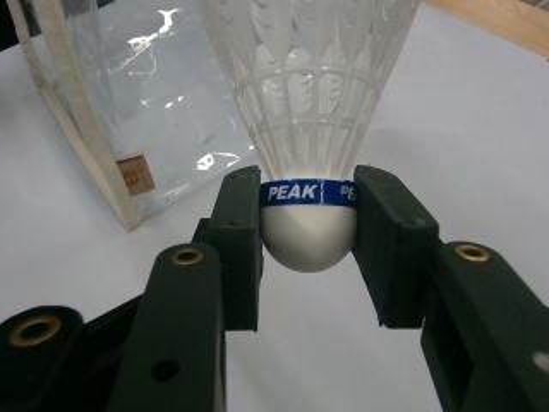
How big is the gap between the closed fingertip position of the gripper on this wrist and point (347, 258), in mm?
143

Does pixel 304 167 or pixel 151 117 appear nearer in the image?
pixel 304 167

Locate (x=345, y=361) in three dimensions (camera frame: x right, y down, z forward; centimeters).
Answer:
(4.1, 9.0, 21.4)

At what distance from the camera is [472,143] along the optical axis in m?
0.284

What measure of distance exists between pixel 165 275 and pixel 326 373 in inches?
6.79

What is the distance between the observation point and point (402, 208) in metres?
0.084

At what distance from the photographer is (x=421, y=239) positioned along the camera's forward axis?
0.255 feet

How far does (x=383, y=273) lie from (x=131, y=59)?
0.379 m

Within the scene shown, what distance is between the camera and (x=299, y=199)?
0.313 feet

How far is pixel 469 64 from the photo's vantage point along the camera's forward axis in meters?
0.330

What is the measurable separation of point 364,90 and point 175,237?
0.659ft

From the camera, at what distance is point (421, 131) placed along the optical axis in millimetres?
296

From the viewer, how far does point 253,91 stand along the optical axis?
10.2cm

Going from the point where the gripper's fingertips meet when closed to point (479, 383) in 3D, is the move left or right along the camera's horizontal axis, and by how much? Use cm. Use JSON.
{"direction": "right", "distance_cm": 2.1}

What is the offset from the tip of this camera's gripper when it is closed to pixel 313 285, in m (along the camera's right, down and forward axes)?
(0.014, 0.045, 0.127)

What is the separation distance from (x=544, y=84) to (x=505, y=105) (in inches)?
1.73

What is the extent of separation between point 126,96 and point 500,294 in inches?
14.46

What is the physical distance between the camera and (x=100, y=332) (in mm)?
69

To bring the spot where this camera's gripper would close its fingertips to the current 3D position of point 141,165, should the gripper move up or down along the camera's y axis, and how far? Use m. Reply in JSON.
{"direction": "up", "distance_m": 0.033}

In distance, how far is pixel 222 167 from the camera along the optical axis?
298 millimetres

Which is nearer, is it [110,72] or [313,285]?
[313,285]

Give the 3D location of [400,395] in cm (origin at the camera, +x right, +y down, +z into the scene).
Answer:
(6.9, 10.4, 20.2)

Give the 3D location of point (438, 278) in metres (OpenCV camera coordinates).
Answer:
(0.033, 0.014, 0.073)

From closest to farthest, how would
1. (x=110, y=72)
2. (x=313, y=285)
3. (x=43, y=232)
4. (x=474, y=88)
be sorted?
(x=313, y=285) → (x=43, y=232) → (x=474, y=88) → (x=110, y=72)

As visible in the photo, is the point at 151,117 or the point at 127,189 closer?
the point at 127,189

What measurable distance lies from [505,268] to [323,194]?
4.3 cm

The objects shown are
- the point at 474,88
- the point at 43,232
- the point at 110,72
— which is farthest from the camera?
the point at 110,72
